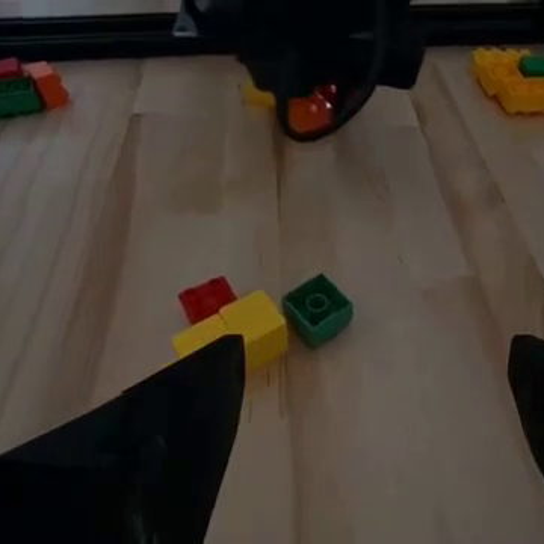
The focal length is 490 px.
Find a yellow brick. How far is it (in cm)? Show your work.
Location: (251, 316)
Opposite edges: (240, 299), (273, 358)
Apparent span = sqrt((273 - 240)**2 + (358 - 299)**2) = 68 px
Physical span ~ 4.1 cm
Distance = focal length * physical span / apparent span = 490 * 4.1 / 68 = 29.5 cm
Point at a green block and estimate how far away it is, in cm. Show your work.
Location: (318, 309)
Opposite edges: (301, 284), (335, 335)
Apparent span = sqrt((335 - 301)**2 + (335 - 284)**2) = 61 px
Physical span ~ 3.8 cm
Distance = focal length * physical span / apparent span = 490 * 3.8 / 61 = 30.5 cm
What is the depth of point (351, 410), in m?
0.281
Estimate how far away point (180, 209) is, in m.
0.390
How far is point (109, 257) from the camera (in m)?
0.354
